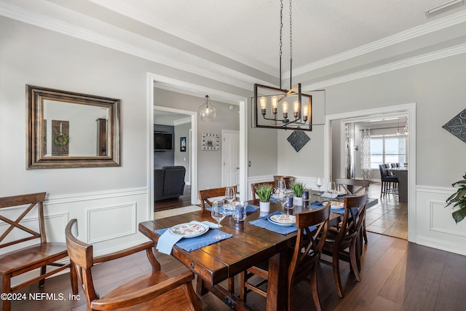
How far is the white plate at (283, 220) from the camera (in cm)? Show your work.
Opposite edges: (268, 218), (296, 221)
Real size ≈ 22.4 cm
Size in the image = √((296 - 268)² + (221 - 218)²) = 28 px
Focal length ≈ 220 px
Depth = focal length · real size / size in the image = 220 · 22.4 / 28 = 176.0 cm
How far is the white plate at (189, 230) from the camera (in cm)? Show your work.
Opposite edges: (171, 232), (208, 226)
Real size ≈ 26.4 cm
Size in the image = √((208 - 171)² + (232 - 226)²) = 37 px
Depth = focal length · real size / size in the image = 220 · 26.4 / 37 = 157.0 cm
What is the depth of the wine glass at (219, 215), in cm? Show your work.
Opposite edges: (217, 200), (219, 228)
Real size ≈ 19.9 cm
Size in the image = √((219 - 217)² + (228 - 200)²) = 28 px
Depth = focal length · real size / size in the image = 220 · 19.9 / 28 = 156.4 cm
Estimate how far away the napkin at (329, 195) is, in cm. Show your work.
Opposite edges: (321, 194), (337, 196)
Real size ≈ 21.2 cm
Size in the image = √((337 - 321)² + (196 - 194)²) = 16 px
Depth = focal length · real size / size in the image = 220 · 21.2 / 16 = 291.5 cm
